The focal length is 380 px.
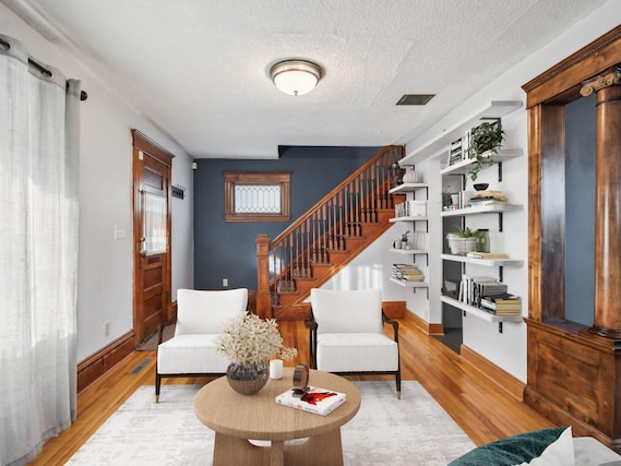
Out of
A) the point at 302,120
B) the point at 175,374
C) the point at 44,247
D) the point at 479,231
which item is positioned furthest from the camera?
the point at 302,120

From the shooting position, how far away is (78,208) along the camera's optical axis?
9.20 ft

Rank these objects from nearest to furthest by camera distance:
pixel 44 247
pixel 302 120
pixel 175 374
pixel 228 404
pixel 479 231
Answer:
pixel 228 404 → pixel 44 247 → pixel 175 374 → pixel 479 231 → pixel 302 120

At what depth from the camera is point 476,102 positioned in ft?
13.0

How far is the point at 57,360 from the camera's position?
2541 mm

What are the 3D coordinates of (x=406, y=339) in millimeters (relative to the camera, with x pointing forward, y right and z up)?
(4825, 1223, -1365)

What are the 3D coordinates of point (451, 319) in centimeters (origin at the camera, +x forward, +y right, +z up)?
(552, 205, -126)

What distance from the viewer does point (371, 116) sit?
4746mm

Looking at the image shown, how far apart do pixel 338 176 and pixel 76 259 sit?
5.28 m

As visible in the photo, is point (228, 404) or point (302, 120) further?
point (302, 120)

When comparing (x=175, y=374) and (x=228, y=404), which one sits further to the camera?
(x=175, y=374)

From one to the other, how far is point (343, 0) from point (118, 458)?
3120 millimetres

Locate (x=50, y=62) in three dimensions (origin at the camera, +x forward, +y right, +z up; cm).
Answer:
(279, -197, 129)

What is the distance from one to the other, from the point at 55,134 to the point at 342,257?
170 inches

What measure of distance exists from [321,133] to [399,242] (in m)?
2.03

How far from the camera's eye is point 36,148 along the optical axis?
93.9 inches

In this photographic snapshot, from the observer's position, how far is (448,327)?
5.48m

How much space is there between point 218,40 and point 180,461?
9.35 ft

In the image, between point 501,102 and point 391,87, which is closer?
point 501,102

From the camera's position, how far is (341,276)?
606cm

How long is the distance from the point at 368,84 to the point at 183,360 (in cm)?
303

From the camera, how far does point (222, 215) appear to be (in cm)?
732

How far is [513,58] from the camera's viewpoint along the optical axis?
125 inches
